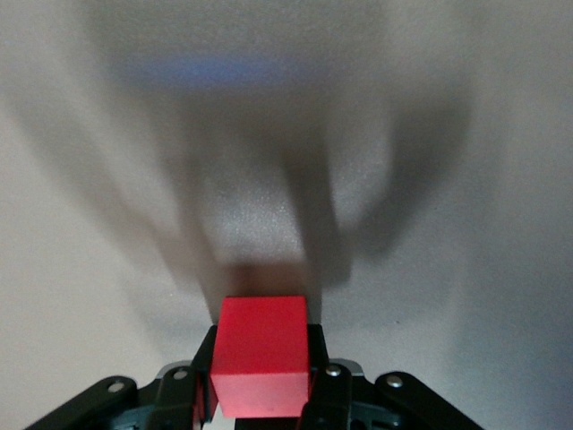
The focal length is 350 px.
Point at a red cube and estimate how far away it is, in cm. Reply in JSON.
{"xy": [260, 367], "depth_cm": 12.4}
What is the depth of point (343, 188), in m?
0.123
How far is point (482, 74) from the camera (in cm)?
10.3
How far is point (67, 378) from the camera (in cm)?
18.4
